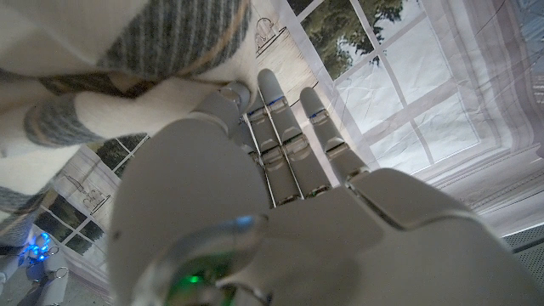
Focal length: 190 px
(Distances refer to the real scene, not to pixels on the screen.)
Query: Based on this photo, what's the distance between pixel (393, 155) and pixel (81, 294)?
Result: About 111.2 cm.
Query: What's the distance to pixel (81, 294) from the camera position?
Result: About 70.6 cm.
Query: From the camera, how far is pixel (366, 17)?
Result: About 32.0 cm.
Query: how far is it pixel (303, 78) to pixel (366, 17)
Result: About 13.4 cm.
